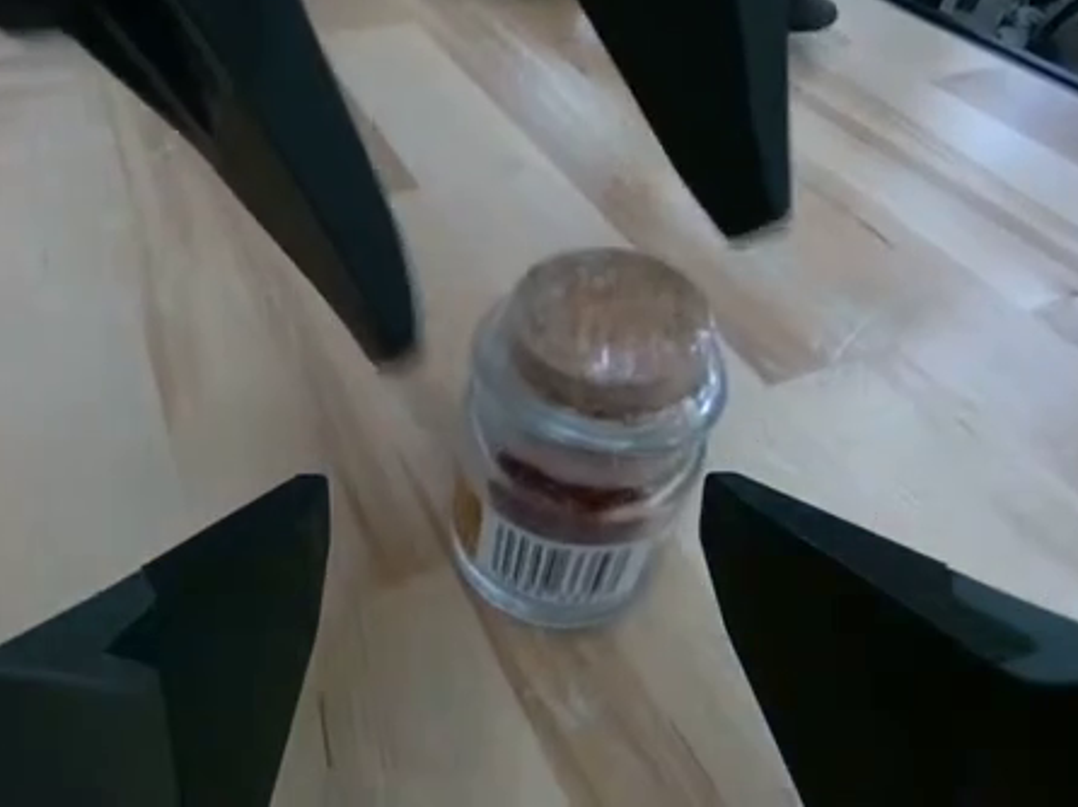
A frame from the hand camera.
Would you mind estimating how wide the jar is?
A) 2.9 inches
B) 0.7 inches
C) 1.4 inches

C

Compare the jar with the barcode label at 559,573: which one is closer to the camera?
A) the barcode label
B) the jar

B

What is the true 3D distance from the barcode label at 559,573 to the jar at 598,363?
A) 1.6 inches
B) 0.9 inches

A

